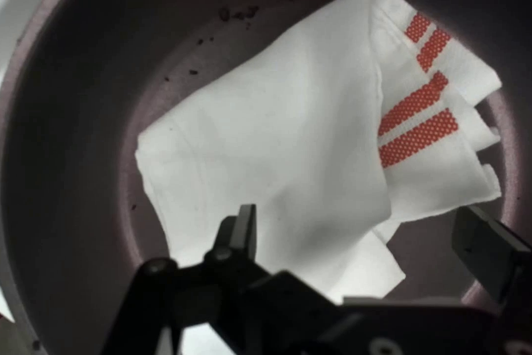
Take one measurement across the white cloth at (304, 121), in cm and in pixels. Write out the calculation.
Physical size ≈ 13.3 cm
Endpoints: (259, 54), (384, 241)
Apparent size = √((384 − 259)² + (241 − 54)²) = 225 px
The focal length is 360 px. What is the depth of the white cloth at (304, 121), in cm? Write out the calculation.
Depth = focal length × physical size ÷ apparent size = 360 × 13.3 ÷ 225 = 21.3 cm
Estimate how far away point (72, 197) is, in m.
0.20
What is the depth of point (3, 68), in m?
0.21
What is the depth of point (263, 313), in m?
0.09
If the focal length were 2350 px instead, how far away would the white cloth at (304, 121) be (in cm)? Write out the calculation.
Depth = focal length × physical size ÷ apparent size = 2350 × 13.3 ÷ 225 = 138.9 cm
